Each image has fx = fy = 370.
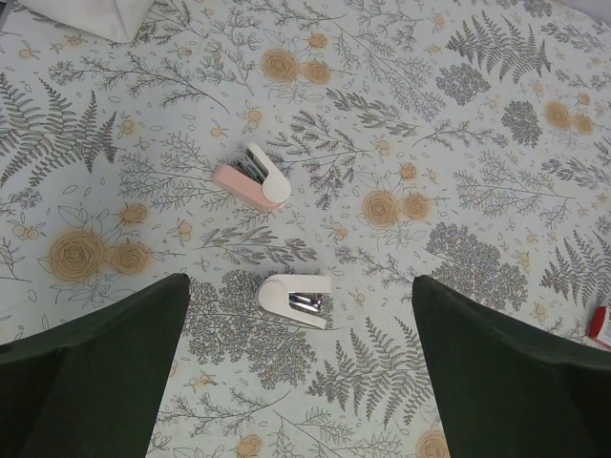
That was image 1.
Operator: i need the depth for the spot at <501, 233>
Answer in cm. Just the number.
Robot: 41.1
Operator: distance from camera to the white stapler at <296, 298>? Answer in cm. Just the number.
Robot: 31.9
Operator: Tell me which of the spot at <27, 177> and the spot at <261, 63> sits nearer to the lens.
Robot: spot at <27, 177>
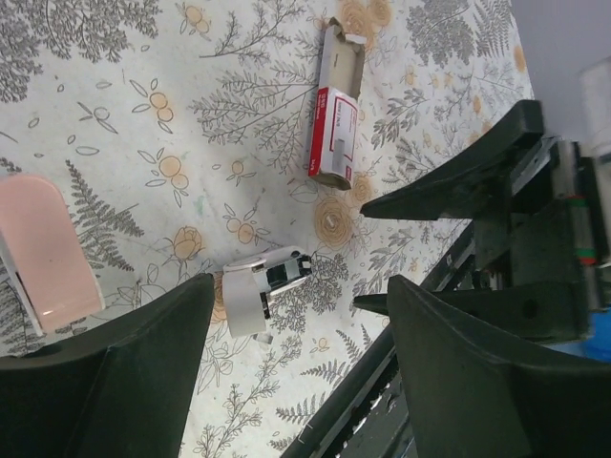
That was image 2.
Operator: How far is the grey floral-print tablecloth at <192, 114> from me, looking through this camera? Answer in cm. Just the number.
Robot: 21.8
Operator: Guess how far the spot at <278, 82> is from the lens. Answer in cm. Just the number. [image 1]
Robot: 38.1
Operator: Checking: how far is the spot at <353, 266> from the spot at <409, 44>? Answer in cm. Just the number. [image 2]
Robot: 23.3
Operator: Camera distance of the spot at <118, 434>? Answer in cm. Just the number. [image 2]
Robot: 7.6
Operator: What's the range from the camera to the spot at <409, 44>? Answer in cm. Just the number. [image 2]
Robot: 36.5
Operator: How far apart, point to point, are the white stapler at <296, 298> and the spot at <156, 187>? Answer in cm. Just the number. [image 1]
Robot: 15.9
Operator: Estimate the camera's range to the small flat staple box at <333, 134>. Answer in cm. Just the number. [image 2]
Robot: 26.7
